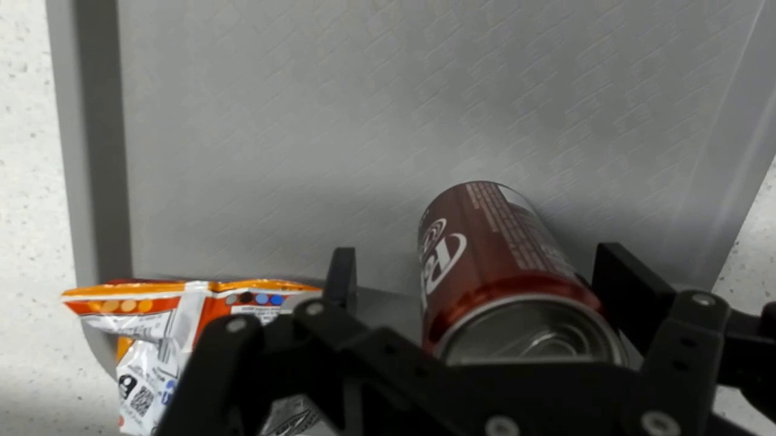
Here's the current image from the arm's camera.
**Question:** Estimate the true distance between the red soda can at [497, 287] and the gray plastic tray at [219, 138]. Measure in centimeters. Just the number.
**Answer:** 15.3

